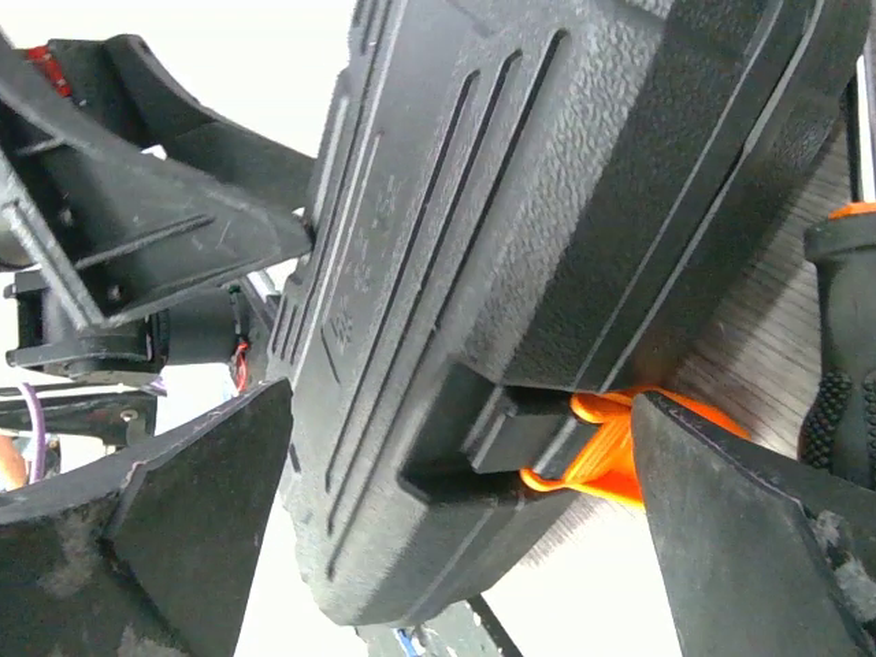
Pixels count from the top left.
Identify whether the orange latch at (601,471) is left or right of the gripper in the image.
right
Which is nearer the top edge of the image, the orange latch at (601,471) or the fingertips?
the fingertips
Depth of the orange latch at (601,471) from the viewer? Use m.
0.158
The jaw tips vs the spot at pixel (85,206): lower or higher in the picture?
lower
